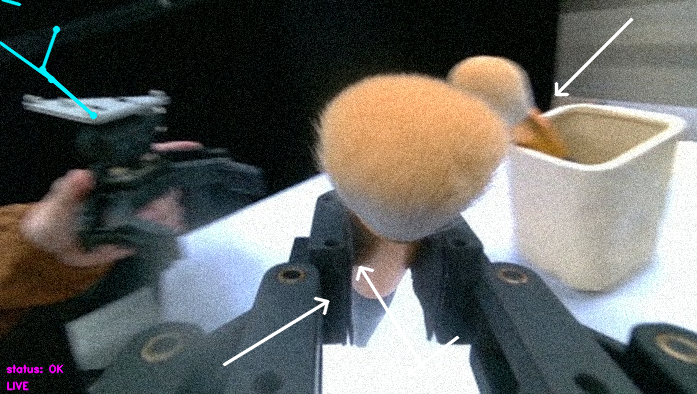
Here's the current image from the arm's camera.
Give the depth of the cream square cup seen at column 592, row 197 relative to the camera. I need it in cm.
21.1

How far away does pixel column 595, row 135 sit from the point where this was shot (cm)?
26.8

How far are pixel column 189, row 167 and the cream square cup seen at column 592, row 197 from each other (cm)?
30.1

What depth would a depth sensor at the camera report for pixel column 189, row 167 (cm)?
31.0

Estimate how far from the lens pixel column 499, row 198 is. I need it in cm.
38.0

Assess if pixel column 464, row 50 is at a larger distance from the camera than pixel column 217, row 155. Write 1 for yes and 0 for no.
1

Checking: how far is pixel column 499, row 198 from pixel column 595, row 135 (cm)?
12.5

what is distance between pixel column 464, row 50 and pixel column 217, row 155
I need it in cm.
112.7

